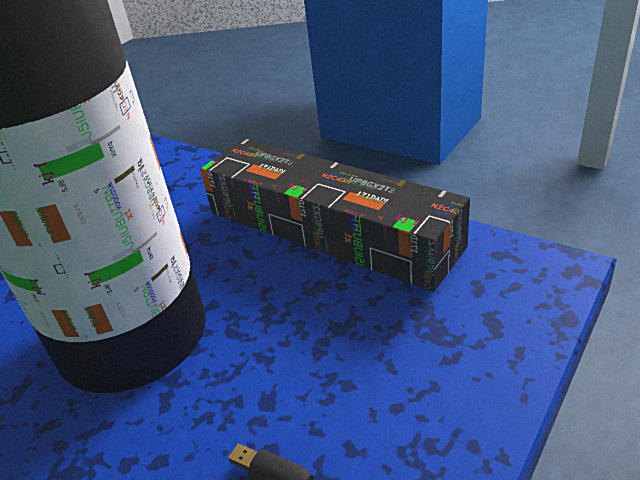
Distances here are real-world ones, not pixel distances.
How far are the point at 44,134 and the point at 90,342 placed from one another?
11.2cm

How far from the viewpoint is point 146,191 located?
28.1cm

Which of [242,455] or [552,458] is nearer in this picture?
[242,455]

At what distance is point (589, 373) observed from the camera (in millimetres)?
1089

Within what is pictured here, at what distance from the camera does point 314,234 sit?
0.388 m

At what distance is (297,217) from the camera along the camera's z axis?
1.274 feet

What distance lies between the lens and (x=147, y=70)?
2473 mm

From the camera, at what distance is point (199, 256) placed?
40.6cm

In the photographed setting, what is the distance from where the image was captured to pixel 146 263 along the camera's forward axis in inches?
11.45

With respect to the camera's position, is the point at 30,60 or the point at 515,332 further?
the point at 515,332

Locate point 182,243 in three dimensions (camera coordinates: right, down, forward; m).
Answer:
(-0.073, 0.002, 0.325)

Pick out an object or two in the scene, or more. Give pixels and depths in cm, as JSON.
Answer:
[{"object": "box", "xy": [341, 210], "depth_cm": 36.3}]

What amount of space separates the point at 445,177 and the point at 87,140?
1.455m

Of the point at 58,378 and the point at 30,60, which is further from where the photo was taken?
the point at 58,378

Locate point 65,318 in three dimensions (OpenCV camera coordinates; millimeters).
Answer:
(-120, 37, 288)

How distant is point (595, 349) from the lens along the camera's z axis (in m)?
1.129

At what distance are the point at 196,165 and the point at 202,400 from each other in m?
0.241

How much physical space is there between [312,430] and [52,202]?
0.156 meters
